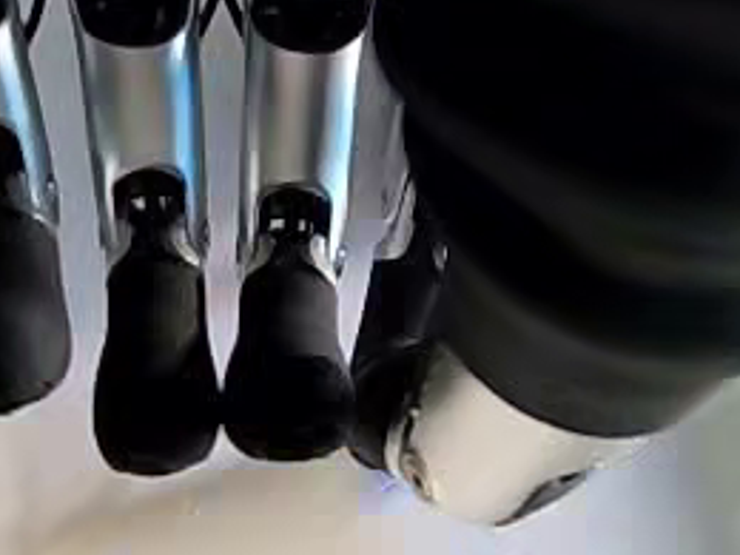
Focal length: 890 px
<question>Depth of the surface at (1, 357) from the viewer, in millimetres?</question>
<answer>roughly 116mm</answer>
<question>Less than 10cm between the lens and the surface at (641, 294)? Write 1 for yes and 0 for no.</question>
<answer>1</answer>
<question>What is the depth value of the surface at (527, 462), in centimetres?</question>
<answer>roughly 11.0cm</answer>
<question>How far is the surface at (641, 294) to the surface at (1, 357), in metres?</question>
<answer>roughly 0.083m</answer>
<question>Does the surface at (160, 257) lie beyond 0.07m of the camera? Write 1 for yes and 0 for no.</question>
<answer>1</answer>
